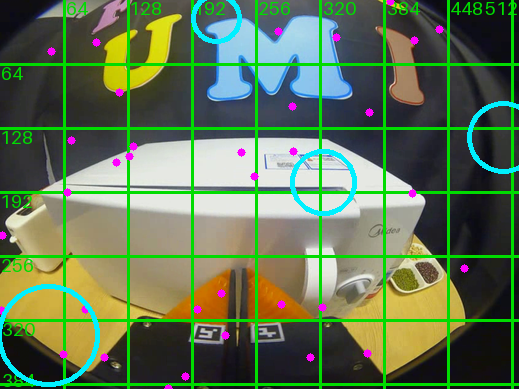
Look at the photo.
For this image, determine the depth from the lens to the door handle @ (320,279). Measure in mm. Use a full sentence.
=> In camera coordinates, the door handle @ (320,279) has a depth of 109 millimetres.
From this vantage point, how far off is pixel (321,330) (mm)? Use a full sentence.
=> Pixel (321,330) is at a depth of 62 millimetres.
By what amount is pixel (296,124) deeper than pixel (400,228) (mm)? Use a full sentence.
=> The distance from the camera to pixel (296,124) minus the distance to pixel (400,228) comes out to 318 millimetres.
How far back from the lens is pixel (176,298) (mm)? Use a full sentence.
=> Pixel (176,298) lies at roughly 176 millimetres from the camera.
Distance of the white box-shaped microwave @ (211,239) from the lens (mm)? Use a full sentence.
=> The z-distance from the camera to the white box-shaped microwave @ (211,239) is 121 millimetres.
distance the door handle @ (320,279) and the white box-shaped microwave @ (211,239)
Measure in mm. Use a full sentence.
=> A string stretched from the door handle @ (320,279) to the white box-shaped microwave @ (211,239) would measure 74 millimetres.
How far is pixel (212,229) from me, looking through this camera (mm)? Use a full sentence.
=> Judging by eye, pixel (212,229) is 117 millimetres from the camera.
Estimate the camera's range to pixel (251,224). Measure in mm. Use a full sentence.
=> The camera is separated from pixel (251,224) by 113 millimetres.
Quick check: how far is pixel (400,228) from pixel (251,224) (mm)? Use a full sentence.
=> Pixel (400,228) and pixel (251,224) are 110 millimetres apart.
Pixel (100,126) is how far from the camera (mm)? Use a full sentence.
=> The depth of pixel (100,126) is 468 millimetres.
